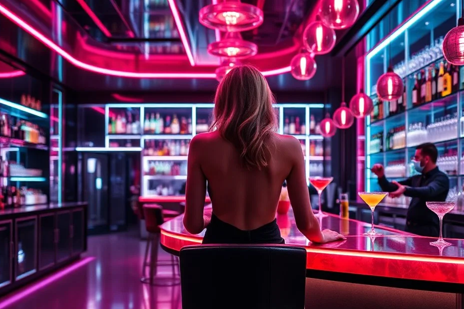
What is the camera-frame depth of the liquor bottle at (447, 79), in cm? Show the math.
Edge pixels: (447, 62), (446, 95)
Physical size across the view ≈ 34.3 cm
Size in the image = √((447 - 446)² + (95 - 62)²) = 33 px
Focal length ≈ 490 px
Distance from the camera = focal length × physical size / size in the image = 490 × 34.3 / 33 = 509.3 cm
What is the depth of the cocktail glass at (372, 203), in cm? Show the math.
Edge pixels: (372, 192), (372, 236)
Physical size across the view ≈ 21.6 cm
Size in the image = 236 - 192 = 44 px
Distance from the camera = focal length × physical size / size in the image = 490 × 21.6 / 44 = 240.5 cm
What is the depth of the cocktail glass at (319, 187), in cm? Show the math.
Edge pixels: (315, 176), (324, 215)
Physical size across the view ≈ 27.4 cm
Size in the image = √((324 - 315)² + (215 - 176)²) = 40 px
Distance from the camera = focal length × physical size / size in the image = 490 × 27.4 / 40 = 335.6 cm
